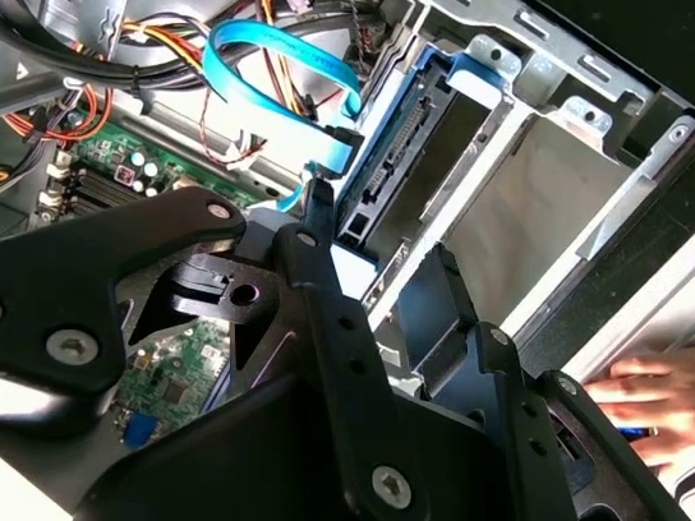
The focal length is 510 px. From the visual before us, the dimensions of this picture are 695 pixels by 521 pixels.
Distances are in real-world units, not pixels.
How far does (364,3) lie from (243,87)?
0.129 m

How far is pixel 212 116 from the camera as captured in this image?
0.312 metres

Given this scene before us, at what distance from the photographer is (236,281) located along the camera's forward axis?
0.108 meters

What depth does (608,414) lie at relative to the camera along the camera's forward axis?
387 millimetres

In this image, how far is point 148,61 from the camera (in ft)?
0.959

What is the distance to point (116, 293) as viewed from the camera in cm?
8.0

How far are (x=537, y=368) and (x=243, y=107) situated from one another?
13.5cm

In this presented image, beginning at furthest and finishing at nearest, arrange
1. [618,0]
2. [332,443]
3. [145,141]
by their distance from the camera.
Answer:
[145,141]
[618,0]
[332,443]

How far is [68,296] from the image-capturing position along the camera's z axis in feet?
0.234

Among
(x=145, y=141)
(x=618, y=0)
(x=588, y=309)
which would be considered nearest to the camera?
(x=618, y=0)

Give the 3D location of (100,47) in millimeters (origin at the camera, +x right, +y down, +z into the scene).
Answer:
(-120, -103, 244)

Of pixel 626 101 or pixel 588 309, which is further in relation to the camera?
pixel 588 309

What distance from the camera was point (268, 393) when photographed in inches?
3.08

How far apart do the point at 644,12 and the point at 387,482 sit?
0.437ft

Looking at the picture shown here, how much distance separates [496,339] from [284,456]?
7.1 cm

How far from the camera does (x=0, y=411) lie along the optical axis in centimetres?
6.1

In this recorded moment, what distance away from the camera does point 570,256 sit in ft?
0.559

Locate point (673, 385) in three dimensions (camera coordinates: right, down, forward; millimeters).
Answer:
(242, 93, 372)

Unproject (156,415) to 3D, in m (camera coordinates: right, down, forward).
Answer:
(-0.158, 0.129, 0.411)

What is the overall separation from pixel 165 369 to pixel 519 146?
0.301 meters

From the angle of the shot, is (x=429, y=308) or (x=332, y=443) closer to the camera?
(x=332, y=443)

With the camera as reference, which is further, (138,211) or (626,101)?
(626,101)

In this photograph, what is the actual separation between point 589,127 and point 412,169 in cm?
5.7
